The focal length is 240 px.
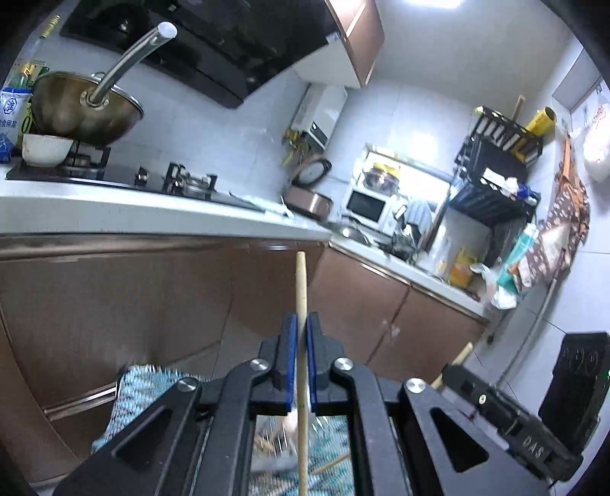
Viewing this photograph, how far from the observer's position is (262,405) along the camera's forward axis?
66 mm

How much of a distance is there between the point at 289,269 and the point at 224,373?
467mm

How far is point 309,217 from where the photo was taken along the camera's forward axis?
1.459 metres

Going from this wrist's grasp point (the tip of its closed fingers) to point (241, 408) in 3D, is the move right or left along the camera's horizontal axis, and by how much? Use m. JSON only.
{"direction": "left", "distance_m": 0.017}

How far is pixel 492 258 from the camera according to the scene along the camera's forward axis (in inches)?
37.04

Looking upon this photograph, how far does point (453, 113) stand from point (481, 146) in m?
0.702

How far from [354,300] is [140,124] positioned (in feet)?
3.856

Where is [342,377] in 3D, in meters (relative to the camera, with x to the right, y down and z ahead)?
(0.014, 0.042, 0.072)

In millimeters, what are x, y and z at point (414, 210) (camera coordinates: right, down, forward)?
(652, -266, 1221)

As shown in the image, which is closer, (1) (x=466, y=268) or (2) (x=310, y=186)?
(1) (x=466, y=268)

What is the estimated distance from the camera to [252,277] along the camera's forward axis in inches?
25.66

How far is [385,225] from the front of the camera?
146.7 cm

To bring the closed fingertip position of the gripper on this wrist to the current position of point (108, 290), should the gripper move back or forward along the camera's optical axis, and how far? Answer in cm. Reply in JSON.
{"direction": "forward", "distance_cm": 13.7}

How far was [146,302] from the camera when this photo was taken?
34.9 centimetres

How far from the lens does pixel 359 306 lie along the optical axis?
1065mm

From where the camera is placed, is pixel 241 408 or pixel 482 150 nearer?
pixel 241 408

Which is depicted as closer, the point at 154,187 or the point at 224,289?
the point at 154,187

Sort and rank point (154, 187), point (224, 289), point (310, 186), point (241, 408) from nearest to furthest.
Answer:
1. point (241, 408)
2. point (154, 187)
3. point (224, 289)
4. point (310, 186)

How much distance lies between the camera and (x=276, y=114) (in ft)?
3.882

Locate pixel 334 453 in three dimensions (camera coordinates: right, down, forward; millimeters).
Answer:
(67, 395, 346)

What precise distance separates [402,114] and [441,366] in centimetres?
169.5

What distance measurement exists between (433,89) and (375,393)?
2.102m

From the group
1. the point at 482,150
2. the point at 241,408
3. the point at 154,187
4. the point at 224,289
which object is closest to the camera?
the point at 241,408

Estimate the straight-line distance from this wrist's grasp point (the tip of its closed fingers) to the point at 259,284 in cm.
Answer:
59.2

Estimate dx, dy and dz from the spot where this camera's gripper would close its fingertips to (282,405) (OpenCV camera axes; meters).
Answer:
(-0.006, 0.014, -0.065)

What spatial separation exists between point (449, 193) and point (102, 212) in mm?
1646

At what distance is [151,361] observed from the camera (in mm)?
404
